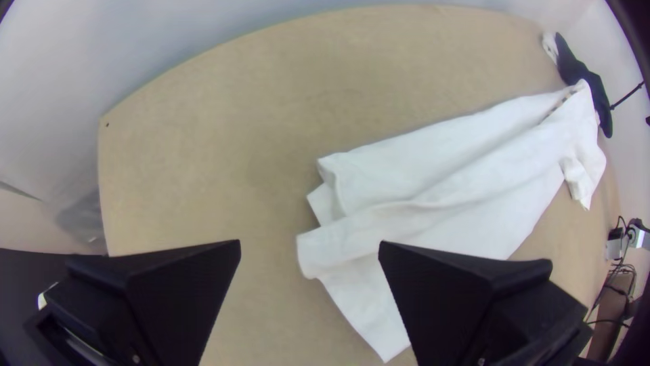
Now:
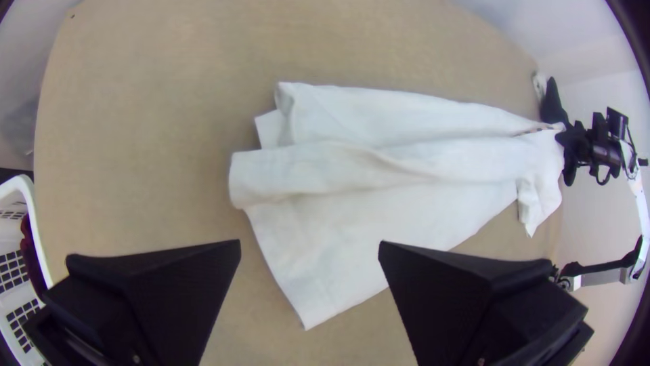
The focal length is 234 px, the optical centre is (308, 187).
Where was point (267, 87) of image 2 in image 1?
[310, 163]
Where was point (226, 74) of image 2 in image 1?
[270, 160]
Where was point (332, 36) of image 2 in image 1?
[350, 94]
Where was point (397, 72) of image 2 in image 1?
[419, 105]
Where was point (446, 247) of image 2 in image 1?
[506, 254]
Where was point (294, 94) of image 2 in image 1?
[334, 168]
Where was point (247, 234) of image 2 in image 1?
[322, 294]
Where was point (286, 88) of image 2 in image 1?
[325, 163]
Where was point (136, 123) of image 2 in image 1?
[203, 218]
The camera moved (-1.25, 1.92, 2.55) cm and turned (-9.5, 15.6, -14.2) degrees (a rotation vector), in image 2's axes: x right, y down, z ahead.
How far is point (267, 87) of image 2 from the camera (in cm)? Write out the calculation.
Same point in image 1: (310, 163)
Lens distortion: too large to triangulate
Estimated depth: about 18.5 cm
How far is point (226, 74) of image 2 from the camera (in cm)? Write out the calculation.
Same point in image 1: (270, 160)
Lens distortion: too large to triangulate
Estimated depth: about 17.6 cm
